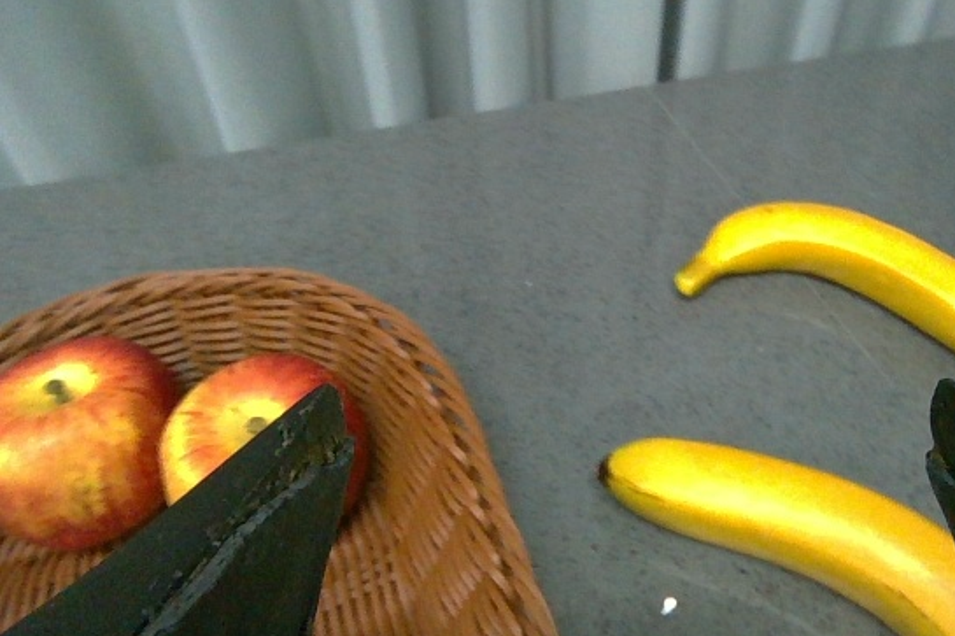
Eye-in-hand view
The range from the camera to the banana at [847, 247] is 38.8 cm.
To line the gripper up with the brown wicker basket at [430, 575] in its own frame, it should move 5.5 cm to the left and 15.6 cm down.
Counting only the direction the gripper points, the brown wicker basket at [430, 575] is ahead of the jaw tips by 7.8 cm.
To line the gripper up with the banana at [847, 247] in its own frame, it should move 15.1 cm to the right and 12.6 cm down.
